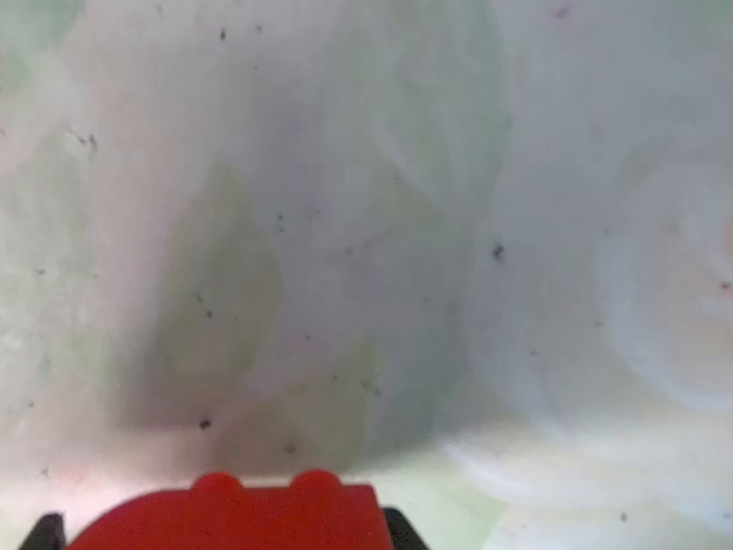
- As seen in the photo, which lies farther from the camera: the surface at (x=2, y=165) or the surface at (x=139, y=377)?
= surface at (x=139, y=377)
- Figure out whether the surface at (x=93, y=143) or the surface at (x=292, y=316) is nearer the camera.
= surface at (x=93, y=143)
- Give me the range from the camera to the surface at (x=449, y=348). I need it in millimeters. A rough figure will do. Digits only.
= 117
